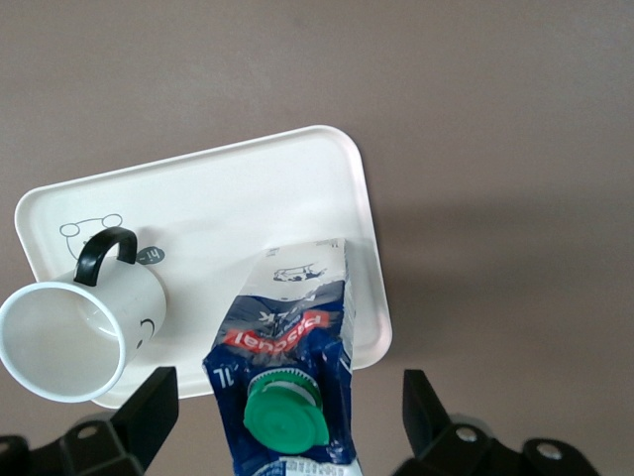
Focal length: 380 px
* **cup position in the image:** (84, 332)
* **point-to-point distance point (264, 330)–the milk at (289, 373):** 4.5 cm.
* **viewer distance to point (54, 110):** 32.3 cm.
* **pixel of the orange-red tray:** Orange-red tray not visible.
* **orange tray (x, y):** Not in the image.
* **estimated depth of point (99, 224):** 34.2 cm.
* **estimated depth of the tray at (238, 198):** 33.3 cm.
